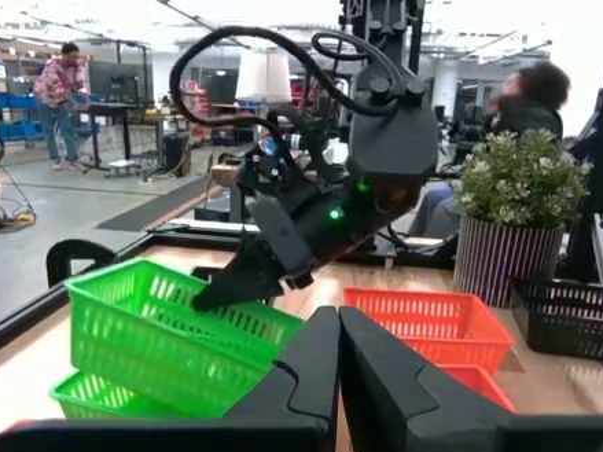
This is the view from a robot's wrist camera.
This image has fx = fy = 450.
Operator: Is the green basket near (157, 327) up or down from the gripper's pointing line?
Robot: Shift down.
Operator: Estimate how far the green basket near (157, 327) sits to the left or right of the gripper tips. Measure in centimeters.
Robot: Looks like 10.0cm to the left.
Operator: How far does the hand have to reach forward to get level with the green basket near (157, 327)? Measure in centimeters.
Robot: 14.3cm forward.
